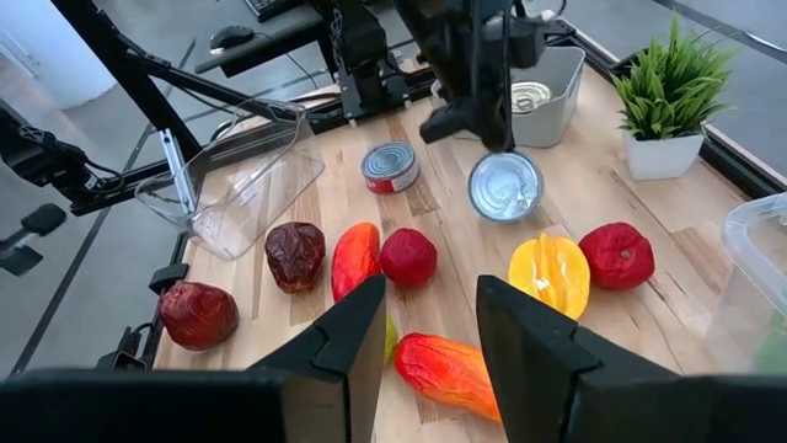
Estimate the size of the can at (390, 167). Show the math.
True span ~ 7.6 cm
Opposite edges: (365, 178), (414, 158)
Span in the image = sqrt((414 - 365)**2 + (178 - 158)**2) = 53 px
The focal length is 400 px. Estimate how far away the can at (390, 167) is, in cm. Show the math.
Depth = focal length * true span / span in the image = 400 * 7.6 / 53 = 57.4 cm
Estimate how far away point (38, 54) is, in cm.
334.3
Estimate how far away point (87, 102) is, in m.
3.767
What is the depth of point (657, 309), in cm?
38.2
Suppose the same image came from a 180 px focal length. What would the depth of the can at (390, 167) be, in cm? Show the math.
Depth = focal length * true span / span in the image = 180 * 7.6 / 53 = 25.8 cm
